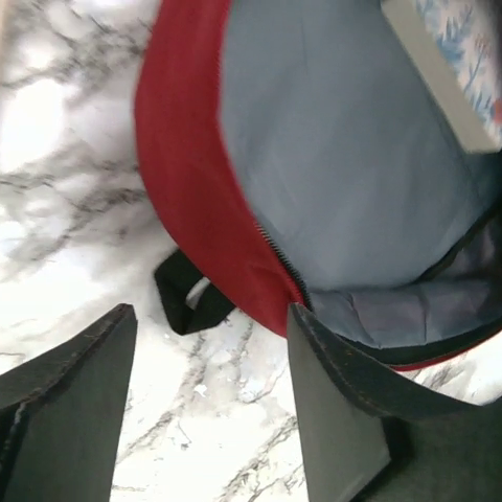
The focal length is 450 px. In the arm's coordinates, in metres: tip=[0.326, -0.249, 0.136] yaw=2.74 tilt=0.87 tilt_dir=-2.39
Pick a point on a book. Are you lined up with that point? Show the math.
Book: at (448, 30)
Spot straight below the gripper: (127, 270)
Offset right in the image ≈ 0.183 m
Offset up in the image ≈ 0.142 m
Image right, in the arm's axes = (cos(yaw), sin(yaw)) = (cos(2.74), sin(2.74)) = (-0.920, 0.391)
Image up, in the arm's axes = (-sin(yaw), cos(yaw)) = (-0.391, -0.920)
Move = offset right · image right + offset up · image up = 0.183 · (-0.920, 0.391) + 0.142 · (-0.391, -0.920) = (-0.224, -0.059) m
Target = tip + move = (0.326, -0.249) + (-0.224, -0.059) = (0.102, -0.308) m
Length of the move = √((-0.224)² + (-0.059)²) = 0.232 m
Lined up (within 0.02 m)? 0.232 ≥ 0.02, so no
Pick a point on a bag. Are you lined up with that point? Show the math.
Bag: at (331, 208)
Spot straight below the gripper: (127, 270)
Offset right in the image ≈ 0.128 m
Offset up in the image ≈ 0.035 m
Image right, in the arm's axes = (cos(yaw), sin(yaw)) = (cos(2.74), sin(2.74)) = (-0.920, 0.391)
Image up, in the arm's axes = (-sin(yaw), cos(yaw)) = (-0.391, -0.920)
Move = offset right · image right + offset up · image up = 0.128 · (-0.920, 0.391) + 0.035 · (-0.391, -0.920) = (-0.131, 0.018) m
Target = tip + move = (0.326, -0.249) + (-0.131, 0.018) = (0.195, -0.231) m
Length of the move = √((-0.131)² + 0.018²) = 0.132 m
Lined up (within 0.02 m)? 0.132 ≥ 0.02, so no
